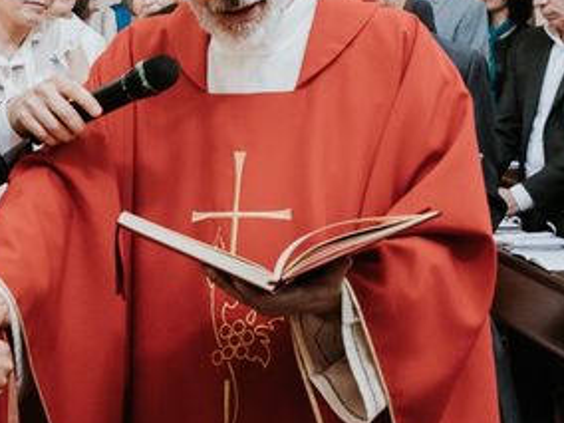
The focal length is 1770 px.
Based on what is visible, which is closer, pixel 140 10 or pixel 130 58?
pixel 130 58

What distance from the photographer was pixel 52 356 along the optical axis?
291 centimetres

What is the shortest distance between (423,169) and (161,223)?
46cm

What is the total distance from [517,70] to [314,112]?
12.8ft

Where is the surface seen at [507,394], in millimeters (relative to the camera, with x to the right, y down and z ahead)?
(569, 461, 4553)

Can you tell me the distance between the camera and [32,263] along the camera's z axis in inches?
111

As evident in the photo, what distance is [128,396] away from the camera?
3.08m

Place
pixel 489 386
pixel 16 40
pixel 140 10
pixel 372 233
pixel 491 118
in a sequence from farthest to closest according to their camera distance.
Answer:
pixel 140 10, pixel 16 40, pixel 491 118, pixel 489 386, pixel 372 233

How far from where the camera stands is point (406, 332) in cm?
282

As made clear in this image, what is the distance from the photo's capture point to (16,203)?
9.54 feet

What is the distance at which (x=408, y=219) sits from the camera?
2.58 m

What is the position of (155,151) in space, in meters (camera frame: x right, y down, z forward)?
(-0.22, -0.10, 3.09)

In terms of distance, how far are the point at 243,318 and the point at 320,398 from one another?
227 millimetres

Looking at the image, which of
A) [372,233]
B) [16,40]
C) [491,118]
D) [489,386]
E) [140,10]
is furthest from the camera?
[140,10]

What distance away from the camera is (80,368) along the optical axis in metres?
2.94

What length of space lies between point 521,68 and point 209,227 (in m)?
3.96

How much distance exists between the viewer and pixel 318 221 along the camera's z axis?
9.75 feet

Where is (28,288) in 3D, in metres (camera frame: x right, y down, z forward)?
(-0.40, 0.12, 2.80)

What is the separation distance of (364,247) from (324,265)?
0.07 metres

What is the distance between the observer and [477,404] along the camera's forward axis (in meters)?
3.00

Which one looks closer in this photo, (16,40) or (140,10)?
(16,40)

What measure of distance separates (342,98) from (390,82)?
87mm

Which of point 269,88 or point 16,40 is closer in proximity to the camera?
point 269,88
